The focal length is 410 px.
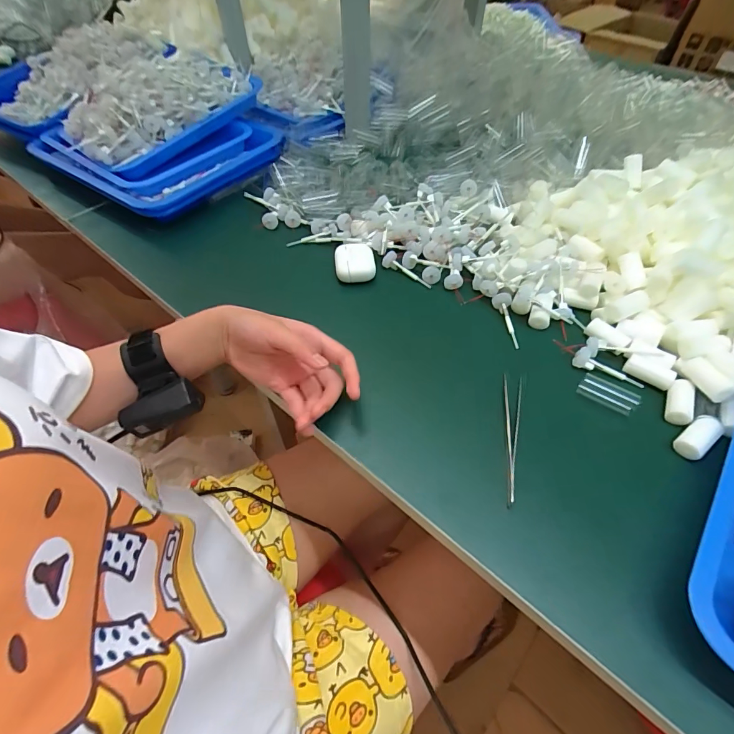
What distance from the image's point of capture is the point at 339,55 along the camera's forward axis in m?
0.716

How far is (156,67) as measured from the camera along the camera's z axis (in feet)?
2.029

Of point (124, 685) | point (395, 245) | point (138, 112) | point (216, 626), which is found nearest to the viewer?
point (124, 685)

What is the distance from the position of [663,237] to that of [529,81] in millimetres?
411

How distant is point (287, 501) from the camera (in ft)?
1.685

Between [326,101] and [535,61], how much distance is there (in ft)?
1.176

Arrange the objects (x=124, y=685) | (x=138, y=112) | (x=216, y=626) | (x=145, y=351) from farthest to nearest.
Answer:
(x=138, y=112)
(x=145, y=351)
(x=216, y=626)
(x=124, y=685)

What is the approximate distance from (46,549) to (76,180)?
23.03 inches

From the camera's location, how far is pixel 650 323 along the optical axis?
41.5cm

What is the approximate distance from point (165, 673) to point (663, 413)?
43.3 cm

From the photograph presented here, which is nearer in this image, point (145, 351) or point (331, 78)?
point (145, 351)

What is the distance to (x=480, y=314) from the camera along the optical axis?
1.500ft

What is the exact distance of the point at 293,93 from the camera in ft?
2.282

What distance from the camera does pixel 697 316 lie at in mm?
402

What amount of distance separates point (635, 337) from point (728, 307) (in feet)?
0.283

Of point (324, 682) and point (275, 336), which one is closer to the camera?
point (275, 336)

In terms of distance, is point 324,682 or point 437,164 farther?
point 437,164

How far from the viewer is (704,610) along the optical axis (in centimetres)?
26.0

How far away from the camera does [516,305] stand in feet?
1.486

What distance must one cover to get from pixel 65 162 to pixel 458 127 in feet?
1.934

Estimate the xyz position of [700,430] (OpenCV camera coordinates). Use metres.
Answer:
(0.284, 0.054, 0.346)

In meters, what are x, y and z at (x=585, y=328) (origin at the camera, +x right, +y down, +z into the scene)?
(0.230, -0.041, 0.428)

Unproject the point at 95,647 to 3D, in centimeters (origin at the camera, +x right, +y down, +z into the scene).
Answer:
(-14.5, 14.9, 21.6)
